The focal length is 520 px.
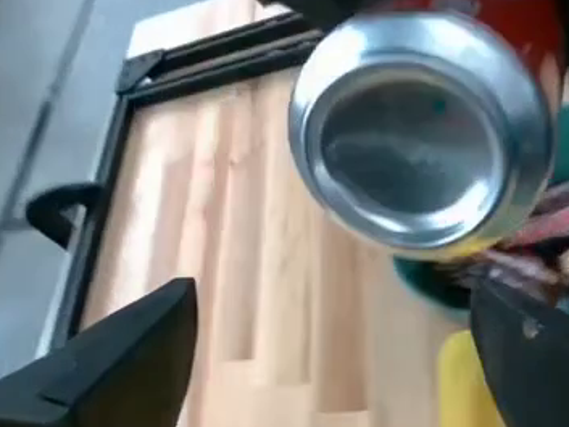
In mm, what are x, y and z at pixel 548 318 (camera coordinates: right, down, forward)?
(43, 17, 83)

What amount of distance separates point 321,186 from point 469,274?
0.24 meters

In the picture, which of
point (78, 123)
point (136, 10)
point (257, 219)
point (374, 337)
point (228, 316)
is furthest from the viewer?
point (136, 10)

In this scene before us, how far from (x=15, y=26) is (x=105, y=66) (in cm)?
104.1

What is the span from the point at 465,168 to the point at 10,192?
2411mm

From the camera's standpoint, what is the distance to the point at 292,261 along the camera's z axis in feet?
1.50

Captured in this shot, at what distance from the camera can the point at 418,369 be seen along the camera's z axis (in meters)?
0.37

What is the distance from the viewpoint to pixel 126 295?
0.51 metres

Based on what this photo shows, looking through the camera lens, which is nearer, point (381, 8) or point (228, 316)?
point (381, 8)

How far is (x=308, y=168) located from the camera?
0.13 meters

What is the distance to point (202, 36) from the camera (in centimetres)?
68.3

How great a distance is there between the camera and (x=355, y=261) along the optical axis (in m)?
0.44

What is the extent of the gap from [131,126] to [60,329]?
0.27m

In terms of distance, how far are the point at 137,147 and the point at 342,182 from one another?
1.744 feet

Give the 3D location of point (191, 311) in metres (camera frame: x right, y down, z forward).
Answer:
(-0.017, 0.018, 0.098)

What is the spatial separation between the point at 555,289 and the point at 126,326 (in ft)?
1.02

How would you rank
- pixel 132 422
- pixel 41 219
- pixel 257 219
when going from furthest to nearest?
pixel 41 219 > pixel 257 219 > pixel 132 422

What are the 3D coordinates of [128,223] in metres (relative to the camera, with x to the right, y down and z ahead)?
(-0.166, 0.010, 0.559)

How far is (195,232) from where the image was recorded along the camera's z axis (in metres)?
0.52

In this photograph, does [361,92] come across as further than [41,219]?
No

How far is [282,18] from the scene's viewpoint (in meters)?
0.62

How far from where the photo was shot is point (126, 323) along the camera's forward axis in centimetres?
8.2

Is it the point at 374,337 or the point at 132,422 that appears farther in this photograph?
the point at 374,337
